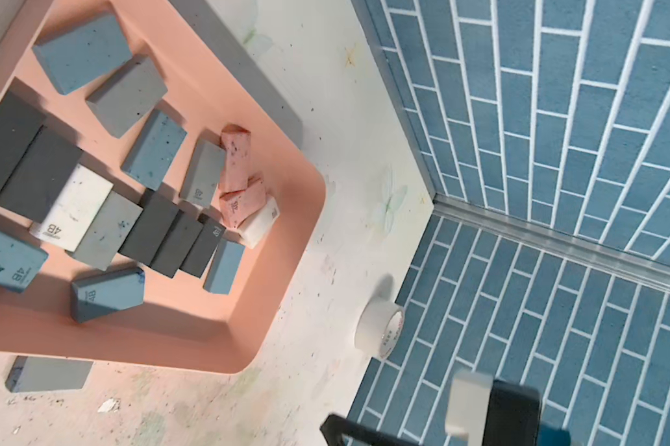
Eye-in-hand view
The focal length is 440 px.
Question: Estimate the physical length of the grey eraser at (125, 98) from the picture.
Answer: About 4.5 centimetres

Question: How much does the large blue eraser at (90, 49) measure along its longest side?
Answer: About 4.5 centimetres

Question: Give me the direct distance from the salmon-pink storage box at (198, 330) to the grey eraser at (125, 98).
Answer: About 20.5 centimetres

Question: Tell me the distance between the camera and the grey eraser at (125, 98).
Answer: About 25.9 centimetres

